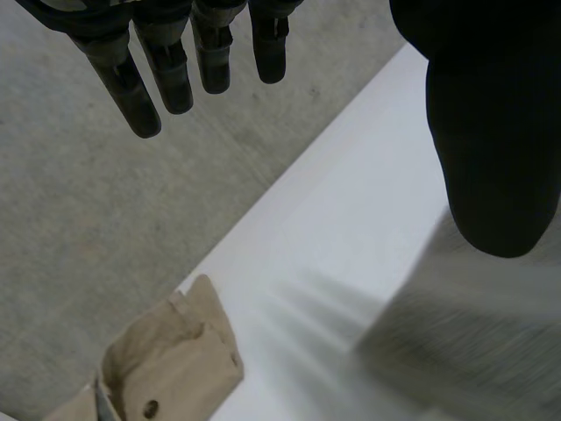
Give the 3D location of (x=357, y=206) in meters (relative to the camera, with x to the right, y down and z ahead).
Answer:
(0.090, -0.008, 0.409)

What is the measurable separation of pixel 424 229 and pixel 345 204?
0.447ft

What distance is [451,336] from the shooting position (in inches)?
8.53

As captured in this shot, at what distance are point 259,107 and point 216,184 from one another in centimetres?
17.5

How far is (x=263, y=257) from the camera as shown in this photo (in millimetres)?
479

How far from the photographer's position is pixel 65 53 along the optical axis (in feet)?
1.744

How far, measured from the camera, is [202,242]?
65.2 cm

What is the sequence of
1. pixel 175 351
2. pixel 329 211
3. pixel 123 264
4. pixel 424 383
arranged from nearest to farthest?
pixel 424 383 < pixel 175 351 < pixel 329 211 < pixel 123 264

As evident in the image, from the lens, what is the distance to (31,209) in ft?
1.739

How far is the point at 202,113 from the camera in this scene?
0.631 metres

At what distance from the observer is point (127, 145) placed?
0.581 m

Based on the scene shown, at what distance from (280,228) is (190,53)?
361 millimetres

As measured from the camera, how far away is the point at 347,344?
269mm

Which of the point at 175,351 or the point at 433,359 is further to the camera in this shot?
the point at 175,351

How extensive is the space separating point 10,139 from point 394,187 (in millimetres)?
553

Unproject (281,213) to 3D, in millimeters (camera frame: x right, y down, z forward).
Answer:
(1, 0, 552)

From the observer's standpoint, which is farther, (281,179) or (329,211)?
(281,179)

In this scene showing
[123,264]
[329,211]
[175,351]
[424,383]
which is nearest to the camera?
[424,383]

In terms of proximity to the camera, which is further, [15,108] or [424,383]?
[15,108]

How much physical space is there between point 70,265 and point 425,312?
1.801 ft

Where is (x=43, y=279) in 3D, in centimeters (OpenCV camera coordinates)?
(-38.0, 10.5, 54.4)

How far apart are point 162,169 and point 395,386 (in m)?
0.519

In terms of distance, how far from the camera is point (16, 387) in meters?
0.542
